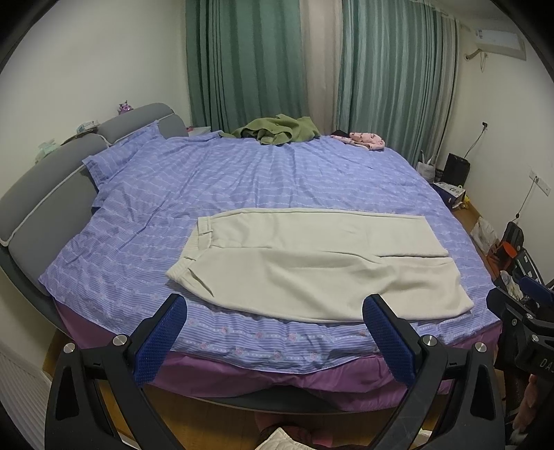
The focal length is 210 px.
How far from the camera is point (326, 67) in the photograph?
5.810ft

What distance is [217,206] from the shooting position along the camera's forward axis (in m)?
0.826

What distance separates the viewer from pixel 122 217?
2.461 ft

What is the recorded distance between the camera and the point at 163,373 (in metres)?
0.445

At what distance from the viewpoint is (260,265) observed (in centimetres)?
60.3

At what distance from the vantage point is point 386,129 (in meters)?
2.142

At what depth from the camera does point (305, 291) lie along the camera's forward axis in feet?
1.754

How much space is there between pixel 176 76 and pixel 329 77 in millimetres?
1822

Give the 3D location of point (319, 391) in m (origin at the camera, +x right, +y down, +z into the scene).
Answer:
(0.112, 0.387, 0.414)

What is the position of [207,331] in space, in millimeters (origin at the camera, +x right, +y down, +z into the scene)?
(-161, 234, 459)

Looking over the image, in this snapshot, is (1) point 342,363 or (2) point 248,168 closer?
(1) point 342,363

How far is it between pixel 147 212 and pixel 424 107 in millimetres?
2997

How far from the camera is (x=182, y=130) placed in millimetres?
1674

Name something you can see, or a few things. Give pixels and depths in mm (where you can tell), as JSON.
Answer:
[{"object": "wide bed", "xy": [242, 180], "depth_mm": 964}, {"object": "crumpled green garment", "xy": [277, 130], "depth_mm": 1443}, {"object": "grey headboard", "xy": [52, 194]}, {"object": "small pink garment", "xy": [369, 140], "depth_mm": 1486}]

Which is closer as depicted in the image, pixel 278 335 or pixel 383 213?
pixel 278 335

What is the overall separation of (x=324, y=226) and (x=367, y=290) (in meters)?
0.279

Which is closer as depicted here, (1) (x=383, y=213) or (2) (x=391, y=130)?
(1) (x=383, y=213)

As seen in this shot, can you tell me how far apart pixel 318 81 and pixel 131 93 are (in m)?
1.918
